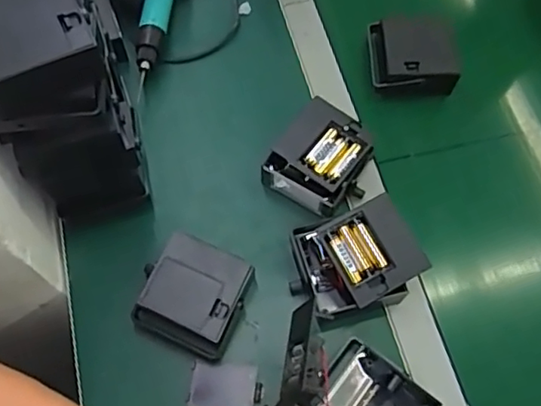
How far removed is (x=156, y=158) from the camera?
0.65 meters

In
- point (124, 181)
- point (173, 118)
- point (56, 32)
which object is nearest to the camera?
point (56, 32)

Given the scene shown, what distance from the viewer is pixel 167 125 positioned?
66.7 centimetres

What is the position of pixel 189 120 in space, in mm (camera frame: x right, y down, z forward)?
(-93, -95, 672)

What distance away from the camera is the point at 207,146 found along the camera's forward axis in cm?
65.9

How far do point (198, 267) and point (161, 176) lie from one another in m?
0.14

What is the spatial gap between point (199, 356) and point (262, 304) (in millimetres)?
80

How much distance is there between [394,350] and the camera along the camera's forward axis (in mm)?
572

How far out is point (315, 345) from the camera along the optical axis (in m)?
0.50

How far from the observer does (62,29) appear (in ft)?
1.35

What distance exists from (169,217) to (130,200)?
5.3 centimetres

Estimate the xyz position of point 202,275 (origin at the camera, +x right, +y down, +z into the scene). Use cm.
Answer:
(-6.3, 6.7, 54.7)

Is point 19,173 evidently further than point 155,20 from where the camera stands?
No

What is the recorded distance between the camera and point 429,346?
57.1 cm

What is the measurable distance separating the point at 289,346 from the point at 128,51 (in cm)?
39.5

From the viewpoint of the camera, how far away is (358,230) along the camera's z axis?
55.7 centimetres

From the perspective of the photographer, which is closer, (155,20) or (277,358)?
(277,358)

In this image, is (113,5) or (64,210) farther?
(113,5)

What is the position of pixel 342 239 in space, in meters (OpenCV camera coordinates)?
(0.067, 0.034, 0.555)

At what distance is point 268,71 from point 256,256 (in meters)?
0.23

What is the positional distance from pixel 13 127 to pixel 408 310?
39.4 centimetres

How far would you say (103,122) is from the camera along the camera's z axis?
0.46 m

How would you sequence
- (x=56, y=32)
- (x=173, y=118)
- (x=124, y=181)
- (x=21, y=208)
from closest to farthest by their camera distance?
1. (x=56, y=32)
2. (x=21, y=208)
3. (x=124, y=181)
4. (x=173, y=118)
